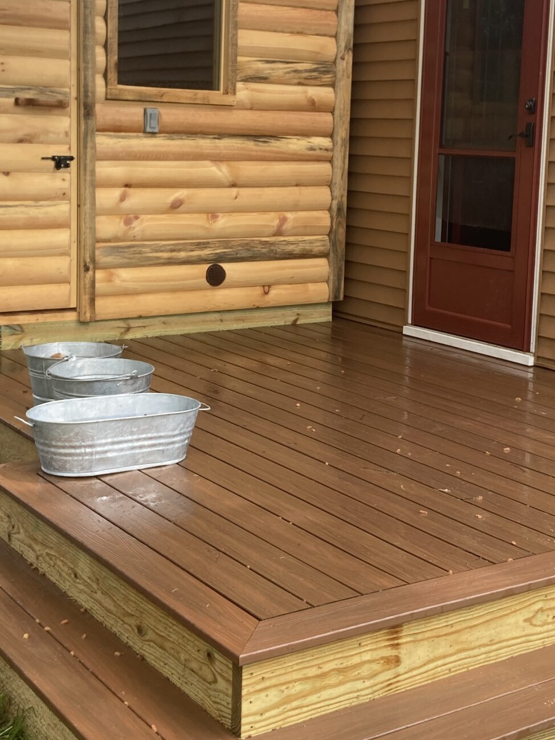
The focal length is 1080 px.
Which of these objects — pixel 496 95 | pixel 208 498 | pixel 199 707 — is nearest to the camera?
pixel 199 707

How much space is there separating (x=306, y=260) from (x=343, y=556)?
11.2 ft

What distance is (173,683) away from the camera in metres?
2.48

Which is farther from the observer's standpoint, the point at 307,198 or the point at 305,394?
the point at 307,198

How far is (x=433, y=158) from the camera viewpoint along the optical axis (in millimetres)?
5670

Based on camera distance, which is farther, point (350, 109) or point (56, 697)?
point (350, 109)

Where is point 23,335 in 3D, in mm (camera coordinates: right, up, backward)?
(-1189, 166, -5077)

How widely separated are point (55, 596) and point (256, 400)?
4.94 ft

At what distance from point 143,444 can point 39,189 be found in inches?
81.6

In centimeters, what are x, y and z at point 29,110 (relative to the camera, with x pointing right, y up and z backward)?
(-113, 118, -485)

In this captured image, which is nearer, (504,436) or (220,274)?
(504,436)

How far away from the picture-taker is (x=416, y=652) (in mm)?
2504

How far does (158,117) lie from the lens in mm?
5216

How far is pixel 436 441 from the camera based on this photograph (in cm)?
381

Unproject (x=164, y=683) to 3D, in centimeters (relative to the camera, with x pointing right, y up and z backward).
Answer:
(-25, -70, -250)

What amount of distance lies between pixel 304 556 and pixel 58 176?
9.38ft

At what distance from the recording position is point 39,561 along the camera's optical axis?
3102mm

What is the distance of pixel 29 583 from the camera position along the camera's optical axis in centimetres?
307

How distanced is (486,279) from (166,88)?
1.85 meters

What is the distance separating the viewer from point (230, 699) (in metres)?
2.27

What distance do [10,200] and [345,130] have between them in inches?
78.7

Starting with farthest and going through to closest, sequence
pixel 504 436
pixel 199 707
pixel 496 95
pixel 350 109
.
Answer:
pixel 350 109 → pixel 496 95 → pixel 504 436 → pixel 199 707

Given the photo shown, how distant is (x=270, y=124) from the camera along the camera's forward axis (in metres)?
5.65
